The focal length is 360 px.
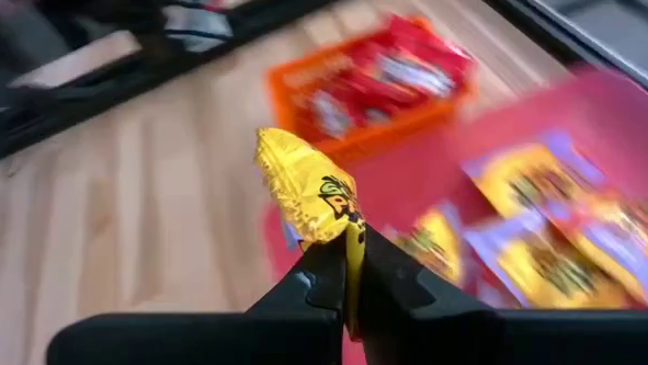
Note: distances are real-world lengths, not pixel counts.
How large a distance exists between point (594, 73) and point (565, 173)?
6.9 centimetres

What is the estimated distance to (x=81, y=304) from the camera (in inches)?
12.46

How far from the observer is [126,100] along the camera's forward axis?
46.0 cm

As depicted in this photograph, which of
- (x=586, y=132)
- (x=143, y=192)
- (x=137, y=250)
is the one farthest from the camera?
(x=143, y=192)

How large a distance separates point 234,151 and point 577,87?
295mm

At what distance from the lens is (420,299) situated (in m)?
0.063

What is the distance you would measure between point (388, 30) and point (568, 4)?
203 millimetres

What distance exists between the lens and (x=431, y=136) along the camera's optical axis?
295 mm

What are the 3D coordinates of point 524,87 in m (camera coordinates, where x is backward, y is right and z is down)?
(-0.318, 0.180, -0.086)

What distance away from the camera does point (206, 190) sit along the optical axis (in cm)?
34.9

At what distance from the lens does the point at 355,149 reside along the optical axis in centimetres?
27.7

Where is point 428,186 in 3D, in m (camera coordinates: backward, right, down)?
(-0.288, 0.084, 0.003)

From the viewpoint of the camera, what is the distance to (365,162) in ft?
0.979

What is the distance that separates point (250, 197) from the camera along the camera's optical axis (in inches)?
13.03

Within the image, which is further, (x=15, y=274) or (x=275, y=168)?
(x=15, y=274)

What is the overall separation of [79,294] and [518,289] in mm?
360

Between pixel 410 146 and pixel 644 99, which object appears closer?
pixel 644 99

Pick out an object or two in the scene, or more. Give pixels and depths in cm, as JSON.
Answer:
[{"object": "yellow packet", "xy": [313, 200], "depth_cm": 9.4}]
